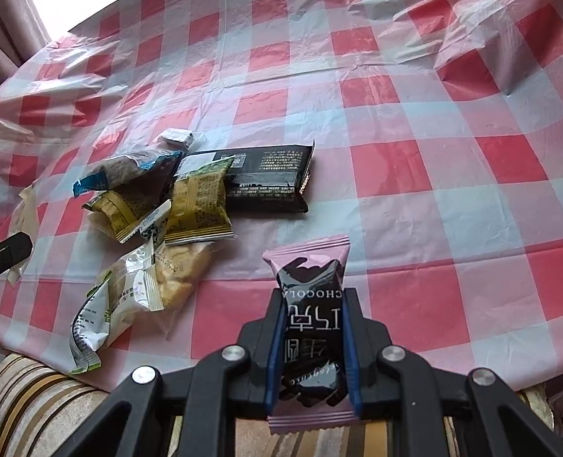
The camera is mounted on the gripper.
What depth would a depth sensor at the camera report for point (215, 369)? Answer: approximately 7.6 cm
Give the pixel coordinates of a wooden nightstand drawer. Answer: I don't see the wooden nightstand drawer anywhere in the frame.
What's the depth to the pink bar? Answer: approximately 11.1 cm
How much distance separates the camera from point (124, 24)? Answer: approximately 42.9 cm
